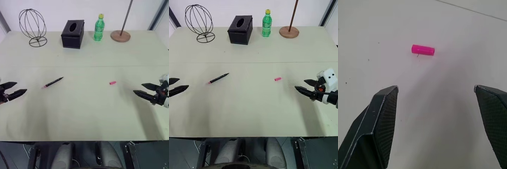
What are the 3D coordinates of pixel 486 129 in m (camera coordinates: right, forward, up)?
(0.037, 0.089, -0.027)

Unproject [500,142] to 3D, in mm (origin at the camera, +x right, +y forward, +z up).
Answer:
(37, 73, -28)

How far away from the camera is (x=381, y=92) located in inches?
3.11

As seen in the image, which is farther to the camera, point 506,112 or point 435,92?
point 435,92

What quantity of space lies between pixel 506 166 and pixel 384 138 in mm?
57

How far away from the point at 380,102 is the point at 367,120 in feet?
0.035

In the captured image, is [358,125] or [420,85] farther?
[420,85]

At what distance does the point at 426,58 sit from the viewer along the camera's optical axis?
187 mm

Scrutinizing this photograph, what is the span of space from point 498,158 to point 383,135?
57 millimetres

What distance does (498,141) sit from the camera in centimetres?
7.4

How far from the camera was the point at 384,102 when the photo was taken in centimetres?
7.0

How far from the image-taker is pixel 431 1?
25.6cm

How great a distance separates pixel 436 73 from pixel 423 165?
9.6 centimetres

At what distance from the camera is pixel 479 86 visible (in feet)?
0.319

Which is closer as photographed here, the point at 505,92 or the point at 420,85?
the point at 505,92

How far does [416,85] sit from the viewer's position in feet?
0.539

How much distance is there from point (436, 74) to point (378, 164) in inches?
4.82

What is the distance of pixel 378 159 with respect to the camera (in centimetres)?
6.3

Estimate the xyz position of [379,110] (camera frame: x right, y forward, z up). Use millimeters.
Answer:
(-19, 65, -12)

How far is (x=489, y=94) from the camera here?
3.26 inches
